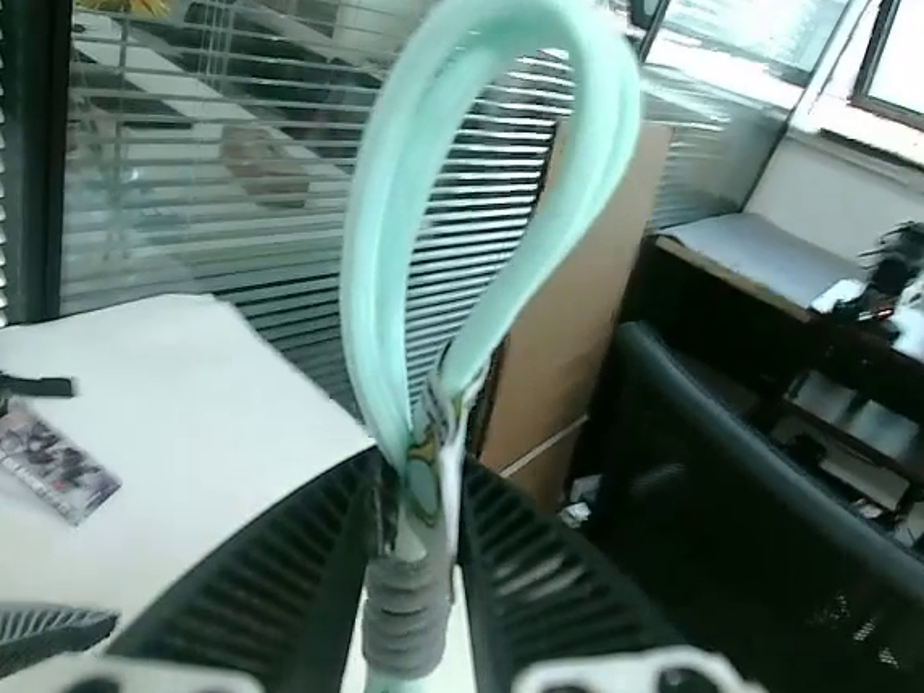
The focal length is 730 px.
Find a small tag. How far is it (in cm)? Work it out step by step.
Location: (33, 451)
Endpoints: (24, 483), (63, 435)
Apparent size = √((63 - 24)² + (483 - 435)²) = 62 px
Real size ≈ 4.6 cm
Depth = focal length · real size / apparent size = 730 · 4.6 / 62 = 54.2 cm
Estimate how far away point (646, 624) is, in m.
0.09
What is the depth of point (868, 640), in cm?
51.0
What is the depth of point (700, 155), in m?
1.43
